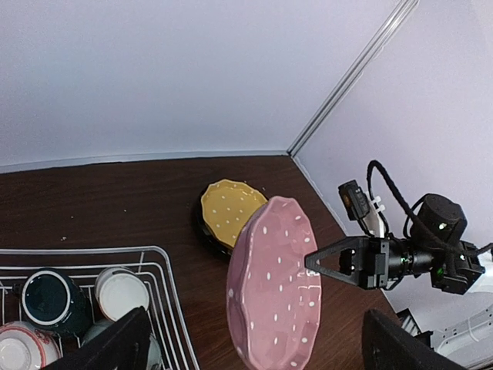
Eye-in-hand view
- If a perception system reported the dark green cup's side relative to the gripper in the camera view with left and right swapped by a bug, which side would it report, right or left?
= right
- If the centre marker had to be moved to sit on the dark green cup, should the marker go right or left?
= left
